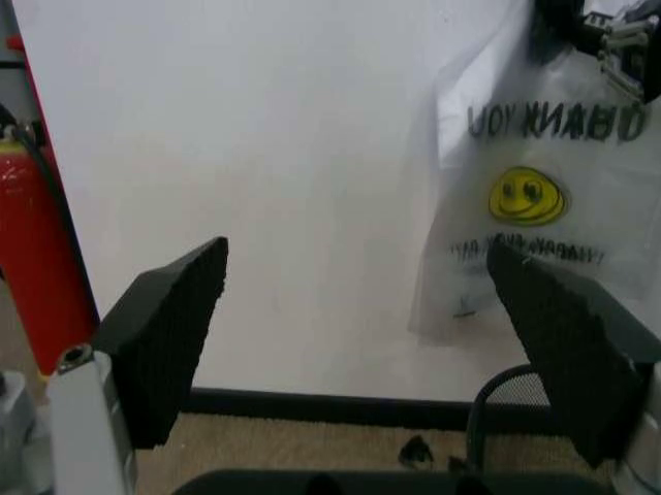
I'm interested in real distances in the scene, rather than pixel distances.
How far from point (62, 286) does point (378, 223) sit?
621 mm

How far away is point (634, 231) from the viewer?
1.464ft

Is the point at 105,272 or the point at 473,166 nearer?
the point at 473,166

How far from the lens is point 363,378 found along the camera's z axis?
651mm

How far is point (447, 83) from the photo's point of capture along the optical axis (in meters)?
0.443

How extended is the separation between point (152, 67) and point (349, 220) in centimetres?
36.0

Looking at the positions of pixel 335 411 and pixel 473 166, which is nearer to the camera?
pixel 473 166

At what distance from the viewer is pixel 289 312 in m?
0.625

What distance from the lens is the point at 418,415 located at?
25.90 inches

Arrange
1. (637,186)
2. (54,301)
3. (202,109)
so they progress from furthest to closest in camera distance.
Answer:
(54,301)
(202,109)
(637,186)

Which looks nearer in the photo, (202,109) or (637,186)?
(637,186)

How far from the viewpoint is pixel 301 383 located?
670 millimetres

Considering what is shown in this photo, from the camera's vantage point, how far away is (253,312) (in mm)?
633

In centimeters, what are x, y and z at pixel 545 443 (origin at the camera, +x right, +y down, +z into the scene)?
(40.8, 27.7, 62.7)

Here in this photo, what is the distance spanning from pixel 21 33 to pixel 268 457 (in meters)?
0.676

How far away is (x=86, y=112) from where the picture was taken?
55.6 cm

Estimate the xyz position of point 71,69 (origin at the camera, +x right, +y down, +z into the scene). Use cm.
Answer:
(-41.4, -21.6, 53.8)

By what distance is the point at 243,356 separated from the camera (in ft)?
2.186

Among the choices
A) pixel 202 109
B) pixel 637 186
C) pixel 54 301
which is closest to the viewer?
pixel 637 186

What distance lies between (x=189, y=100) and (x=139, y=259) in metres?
0.252

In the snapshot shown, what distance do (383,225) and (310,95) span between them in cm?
19.4

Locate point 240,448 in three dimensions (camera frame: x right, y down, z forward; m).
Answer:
(-0.173, 0.294, 0.654)

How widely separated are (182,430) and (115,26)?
0.567 metres
